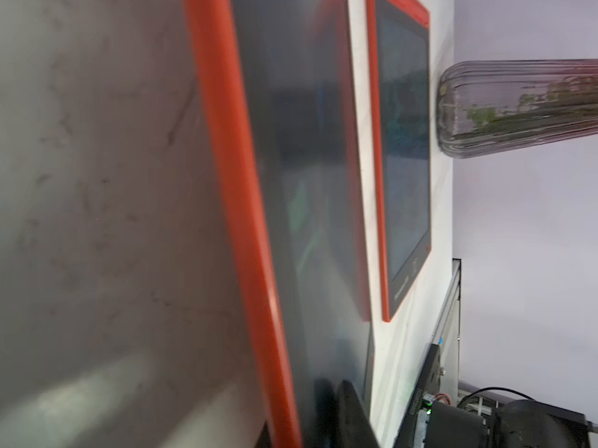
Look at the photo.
- claw tip to the red-framed tablet at (396,13) distance: 22.7 centimeters
